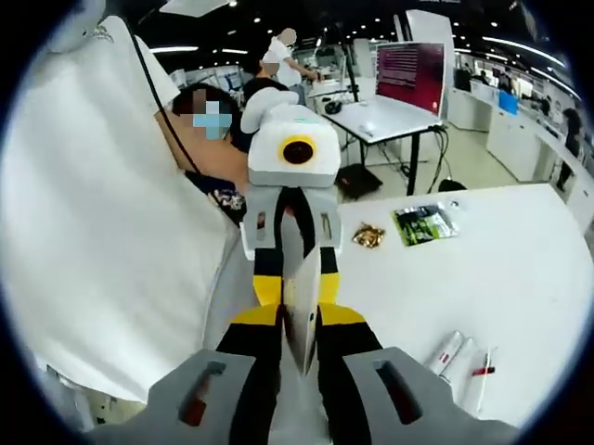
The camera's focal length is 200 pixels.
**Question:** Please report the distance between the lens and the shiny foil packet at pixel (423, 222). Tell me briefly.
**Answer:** Somewhere near 40.2 centimeters.

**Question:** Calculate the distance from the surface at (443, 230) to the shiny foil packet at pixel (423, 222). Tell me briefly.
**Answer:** Best guess: 5.4 centimeters.

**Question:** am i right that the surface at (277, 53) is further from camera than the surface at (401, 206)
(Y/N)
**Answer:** Y

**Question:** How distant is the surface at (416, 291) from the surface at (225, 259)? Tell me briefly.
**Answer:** About 33.1 centimeters.

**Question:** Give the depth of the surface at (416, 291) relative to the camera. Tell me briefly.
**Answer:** Roughly 29.8 centimeters.

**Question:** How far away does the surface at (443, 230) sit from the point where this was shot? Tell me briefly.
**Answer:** Depth: 37.0 centimeters.

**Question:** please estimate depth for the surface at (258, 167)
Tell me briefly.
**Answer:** 15.4 centimeters.

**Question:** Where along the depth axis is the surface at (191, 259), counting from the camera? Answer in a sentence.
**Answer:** I'd say 19.9 centimeters.

